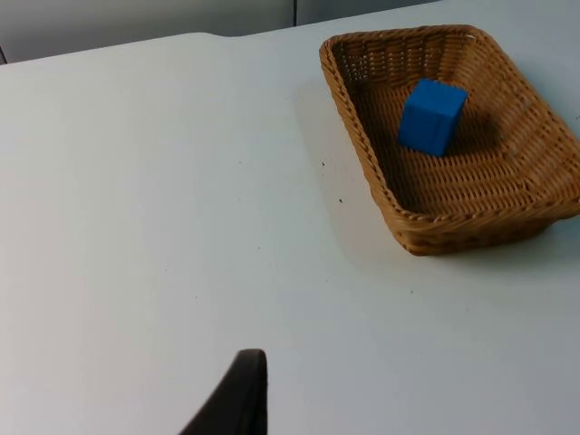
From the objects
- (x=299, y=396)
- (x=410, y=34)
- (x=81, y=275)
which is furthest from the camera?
(x=410, y=34)

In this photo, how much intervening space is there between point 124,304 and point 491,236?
319 mm

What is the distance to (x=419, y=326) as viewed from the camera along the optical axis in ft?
1.49

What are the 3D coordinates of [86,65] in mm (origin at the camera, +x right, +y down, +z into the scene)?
(-255, -200, 692)

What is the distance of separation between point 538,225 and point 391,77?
0.26 m

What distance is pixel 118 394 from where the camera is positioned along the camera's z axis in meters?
0.41

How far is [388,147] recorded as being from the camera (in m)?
0.58

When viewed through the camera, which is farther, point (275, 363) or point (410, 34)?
point (410, 34)

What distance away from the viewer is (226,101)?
2.132 ft

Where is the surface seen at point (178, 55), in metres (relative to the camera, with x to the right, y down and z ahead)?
(-0.145, -0.219, 0.711)

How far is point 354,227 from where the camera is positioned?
523mm

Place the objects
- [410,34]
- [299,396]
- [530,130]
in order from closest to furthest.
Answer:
1. [299,396]
2. [530,130]
3. [410,34]

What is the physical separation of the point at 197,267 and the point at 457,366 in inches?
9.08

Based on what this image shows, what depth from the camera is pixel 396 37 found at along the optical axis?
62.7cm

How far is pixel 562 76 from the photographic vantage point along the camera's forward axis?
69.1 centimetres

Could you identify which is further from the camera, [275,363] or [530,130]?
[530,130]

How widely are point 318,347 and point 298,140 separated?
0.25 metres

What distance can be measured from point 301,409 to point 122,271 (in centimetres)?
19.7

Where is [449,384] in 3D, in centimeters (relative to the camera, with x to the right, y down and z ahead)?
(11.7, 11.8, 42.1)

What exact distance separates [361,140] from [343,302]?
0.488ft

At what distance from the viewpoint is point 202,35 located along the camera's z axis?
2.439ft

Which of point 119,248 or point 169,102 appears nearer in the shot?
point 119,248

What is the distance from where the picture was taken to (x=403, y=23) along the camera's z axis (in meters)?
0.77
